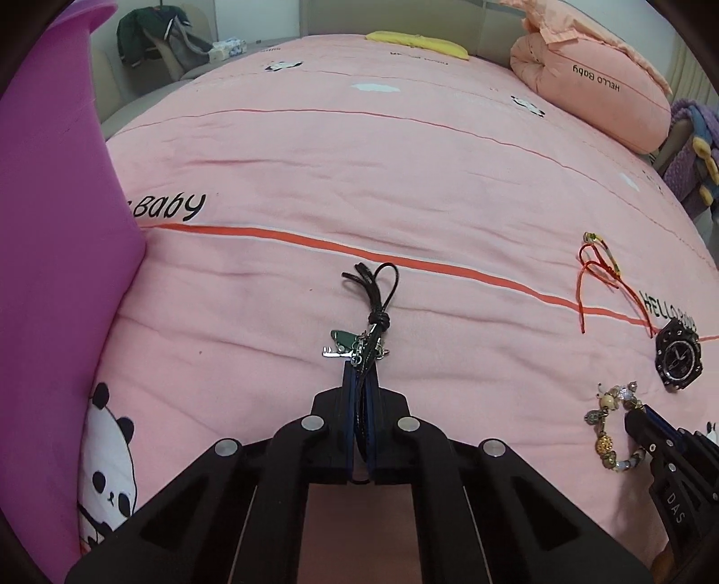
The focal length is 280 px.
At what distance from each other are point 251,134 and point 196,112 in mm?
187

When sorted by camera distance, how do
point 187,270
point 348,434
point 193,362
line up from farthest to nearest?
point 187,270
point 193,362
point 348,434

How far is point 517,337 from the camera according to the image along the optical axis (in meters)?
0.13

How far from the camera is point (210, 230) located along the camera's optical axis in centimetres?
15.9

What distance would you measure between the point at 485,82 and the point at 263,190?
0.74m

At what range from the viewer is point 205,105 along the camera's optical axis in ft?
1.02

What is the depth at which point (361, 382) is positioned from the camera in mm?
104

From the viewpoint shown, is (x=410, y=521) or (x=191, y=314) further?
(x=191, y=314)

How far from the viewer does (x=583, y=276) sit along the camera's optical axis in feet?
0.54

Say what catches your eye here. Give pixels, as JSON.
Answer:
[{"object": "black cord necklace", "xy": [375, 296]}, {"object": "purple container wall", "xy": [54, 269]}]

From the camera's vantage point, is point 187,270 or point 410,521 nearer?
point 410,521

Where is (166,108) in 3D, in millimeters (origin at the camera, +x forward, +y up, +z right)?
(339, 380, -384)

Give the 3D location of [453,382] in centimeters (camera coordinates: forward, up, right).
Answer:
(12.0, -3.9, 4.3)

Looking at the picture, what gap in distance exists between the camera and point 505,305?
0.477 ft

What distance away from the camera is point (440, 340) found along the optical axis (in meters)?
0.13

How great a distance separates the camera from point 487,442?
2.62 inches

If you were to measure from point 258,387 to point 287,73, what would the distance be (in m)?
0.59

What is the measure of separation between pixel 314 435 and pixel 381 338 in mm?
66
